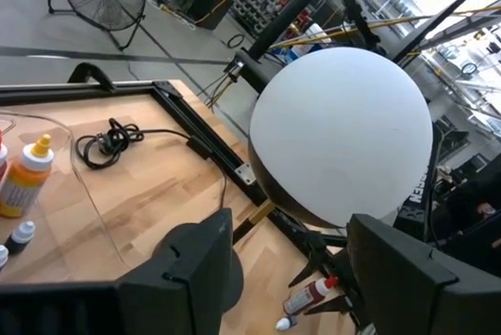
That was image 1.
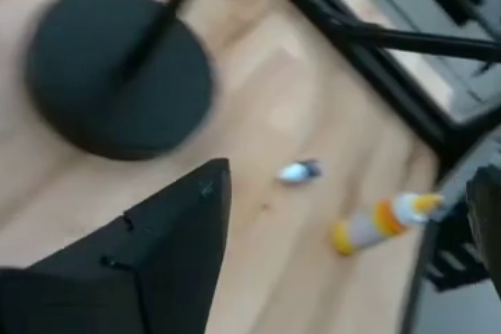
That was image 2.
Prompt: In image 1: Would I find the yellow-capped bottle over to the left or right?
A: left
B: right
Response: A

